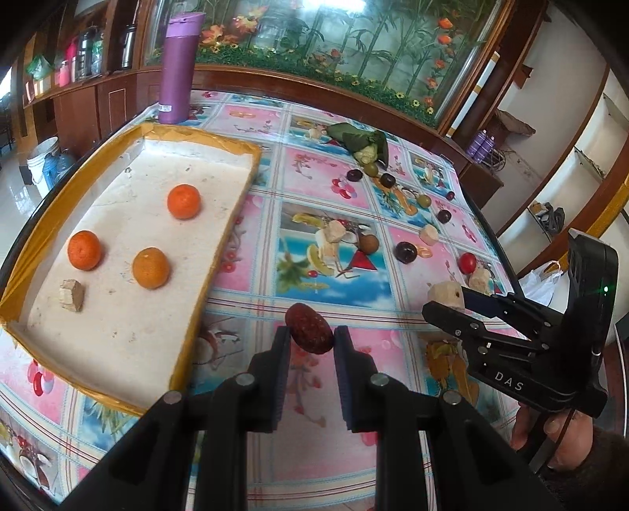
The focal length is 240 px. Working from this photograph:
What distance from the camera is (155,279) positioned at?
0.16m

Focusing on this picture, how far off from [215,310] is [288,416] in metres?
0.10

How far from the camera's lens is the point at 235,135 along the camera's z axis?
34.8 cm

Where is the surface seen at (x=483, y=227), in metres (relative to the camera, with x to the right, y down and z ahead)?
(0.420, -0.107, 0.471)

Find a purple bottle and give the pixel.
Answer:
(178, 66)

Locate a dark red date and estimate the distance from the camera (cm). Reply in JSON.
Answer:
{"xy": [309, 328], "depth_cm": 11.8}

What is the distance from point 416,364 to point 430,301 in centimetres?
7.2

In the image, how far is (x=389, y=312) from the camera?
0.23 metres

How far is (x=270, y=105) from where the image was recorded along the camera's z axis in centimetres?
43.5

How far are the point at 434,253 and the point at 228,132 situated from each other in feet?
1.26

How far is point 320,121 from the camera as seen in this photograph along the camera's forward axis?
0.46 meters

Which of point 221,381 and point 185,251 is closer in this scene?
point 221,381

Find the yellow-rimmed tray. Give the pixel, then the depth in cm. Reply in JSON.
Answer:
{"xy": [217, 250], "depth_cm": 16.7}

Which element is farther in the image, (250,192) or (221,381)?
(250,192)

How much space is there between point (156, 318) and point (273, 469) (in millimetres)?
139

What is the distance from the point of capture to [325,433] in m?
0.15

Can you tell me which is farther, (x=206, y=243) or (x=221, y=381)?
(x=206, y=243)

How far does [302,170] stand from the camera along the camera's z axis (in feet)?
1.09

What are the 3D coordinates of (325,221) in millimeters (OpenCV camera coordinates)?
(17, -57, 278)

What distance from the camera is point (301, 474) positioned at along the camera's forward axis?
4.85 inches
